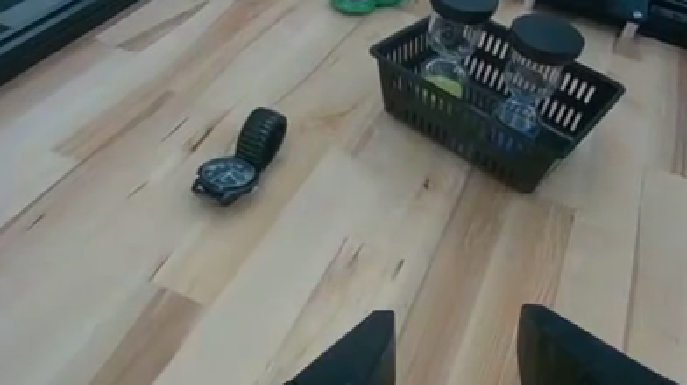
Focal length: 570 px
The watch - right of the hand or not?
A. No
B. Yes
A
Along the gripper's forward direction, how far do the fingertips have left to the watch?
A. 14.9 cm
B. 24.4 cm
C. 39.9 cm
B
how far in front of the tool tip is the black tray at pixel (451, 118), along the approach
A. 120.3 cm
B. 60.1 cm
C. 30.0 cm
C
